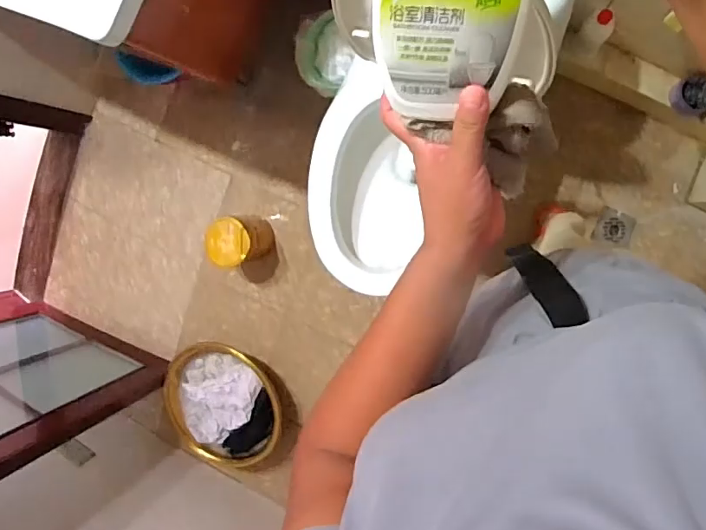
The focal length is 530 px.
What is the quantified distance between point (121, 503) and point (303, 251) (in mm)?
900

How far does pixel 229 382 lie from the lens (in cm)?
146.8

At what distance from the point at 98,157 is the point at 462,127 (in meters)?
1.59

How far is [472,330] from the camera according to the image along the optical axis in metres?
0.44

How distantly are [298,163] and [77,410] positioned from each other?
912 millimetres

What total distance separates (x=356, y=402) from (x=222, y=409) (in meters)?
1.23

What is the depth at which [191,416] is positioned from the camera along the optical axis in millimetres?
1515

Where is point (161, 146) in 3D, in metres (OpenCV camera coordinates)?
(-0.608, -0.348, 1.550)

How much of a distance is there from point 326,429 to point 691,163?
4.146 ft

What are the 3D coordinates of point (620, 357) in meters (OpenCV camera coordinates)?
(0.136, 0.051, 0.248)

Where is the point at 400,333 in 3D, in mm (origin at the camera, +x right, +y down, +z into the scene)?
(34, 49, 378)

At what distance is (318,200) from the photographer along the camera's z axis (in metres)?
1.06

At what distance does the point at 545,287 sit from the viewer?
0.41m

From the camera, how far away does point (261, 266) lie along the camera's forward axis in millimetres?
1563

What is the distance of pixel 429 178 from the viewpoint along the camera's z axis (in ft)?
1.20

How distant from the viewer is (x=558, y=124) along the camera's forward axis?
1.23 m

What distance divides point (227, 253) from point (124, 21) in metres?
0.73

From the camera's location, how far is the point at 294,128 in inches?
59.04
